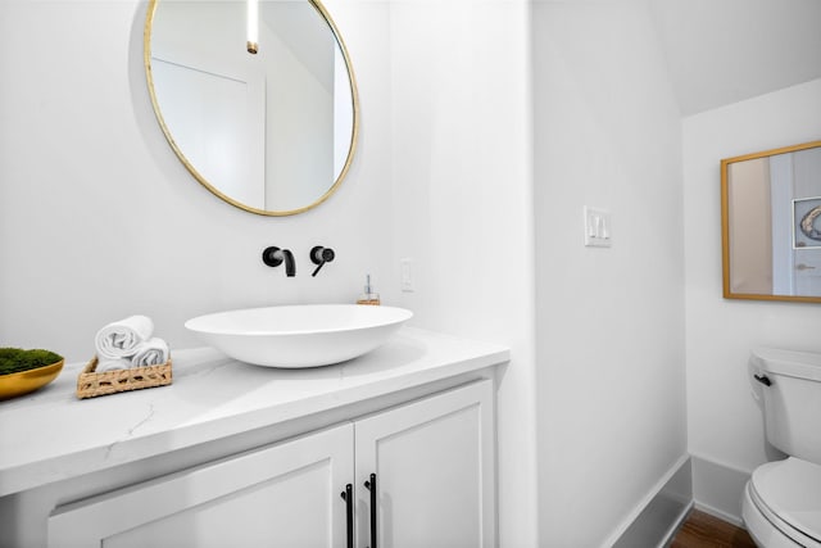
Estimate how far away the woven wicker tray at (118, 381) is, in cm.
62.5
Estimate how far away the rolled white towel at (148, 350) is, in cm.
66.5
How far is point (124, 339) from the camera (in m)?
0.642
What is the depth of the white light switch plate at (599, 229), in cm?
110.9
